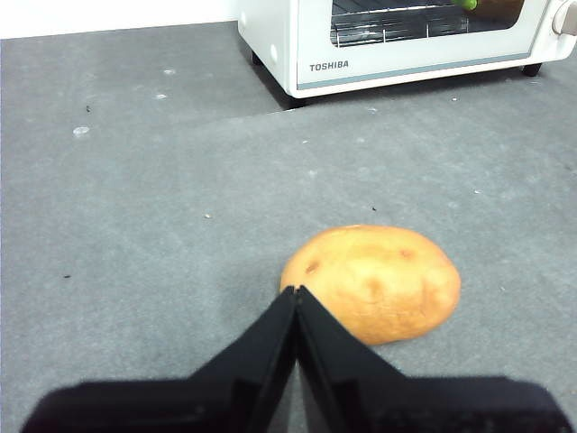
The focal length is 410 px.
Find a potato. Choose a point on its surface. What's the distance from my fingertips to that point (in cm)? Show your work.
Where the fingertips would meet: pixel (298, 315), depth ≈ 12.3 cm
Potato: pixel (374, 280), depth ≈ 19.2 cm
Forward = object depth - fingertip depth = 19.2 - 12.3 = 6.9 cm
Right of the fingertips ≈ 3.6 cm
Down from the fingertips ≈ 0.0 cm
Straight-line distance = sqrt(forward^2 + right^2 + down^2) = sqrt(6.9^2 + 3.6^2 + 0.0^2) = 7.8 cm
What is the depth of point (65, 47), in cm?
58.5
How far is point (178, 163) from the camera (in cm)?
36.3
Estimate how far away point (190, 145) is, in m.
0.386
